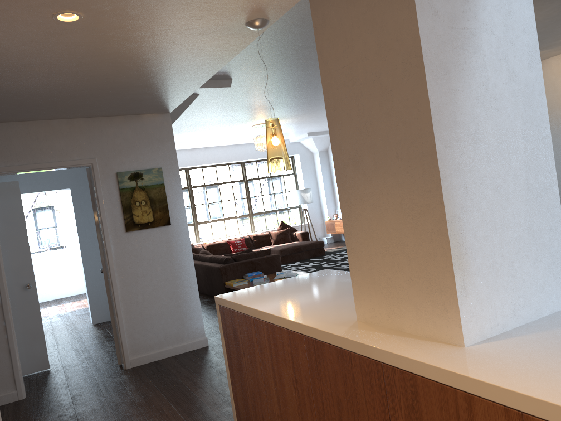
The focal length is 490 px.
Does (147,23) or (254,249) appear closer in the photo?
(147,23)

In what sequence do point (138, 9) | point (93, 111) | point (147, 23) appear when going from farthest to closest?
point (93, 111) → point (147, 23) → point (138, 9)

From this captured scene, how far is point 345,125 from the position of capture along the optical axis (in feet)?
6.67

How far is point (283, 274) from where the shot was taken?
739cm

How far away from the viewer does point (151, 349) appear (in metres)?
5.01

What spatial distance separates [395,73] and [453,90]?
0.67 feet

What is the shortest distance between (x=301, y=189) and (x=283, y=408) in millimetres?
10556

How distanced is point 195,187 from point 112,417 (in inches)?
364

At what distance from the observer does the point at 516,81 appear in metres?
1.81

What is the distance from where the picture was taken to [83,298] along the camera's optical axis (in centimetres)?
1025

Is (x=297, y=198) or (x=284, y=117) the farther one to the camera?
(x=297, y=198)

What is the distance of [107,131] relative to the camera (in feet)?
16.1

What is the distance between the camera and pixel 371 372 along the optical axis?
1819 mm

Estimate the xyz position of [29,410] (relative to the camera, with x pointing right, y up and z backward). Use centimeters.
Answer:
(-210, -168, -414)

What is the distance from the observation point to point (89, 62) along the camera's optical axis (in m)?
3.23

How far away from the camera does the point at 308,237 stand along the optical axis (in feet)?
38.7

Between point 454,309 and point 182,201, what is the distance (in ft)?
13.0

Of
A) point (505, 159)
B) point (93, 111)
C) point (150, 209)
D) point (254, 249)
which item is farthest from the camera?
point (254, 249)

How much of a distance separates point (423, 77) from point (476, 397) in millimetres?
989

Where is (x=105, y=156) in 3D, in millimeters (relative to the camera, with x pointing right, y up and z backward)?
(-1736, 535, -4893)

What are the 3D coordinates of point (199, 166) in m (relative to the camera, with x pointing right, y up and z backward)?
(-2.09, 1.13, -12.70)

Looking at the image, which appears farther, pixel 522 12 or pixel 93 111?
pixel 93 111

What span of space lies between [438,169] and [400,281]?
18.9 inches
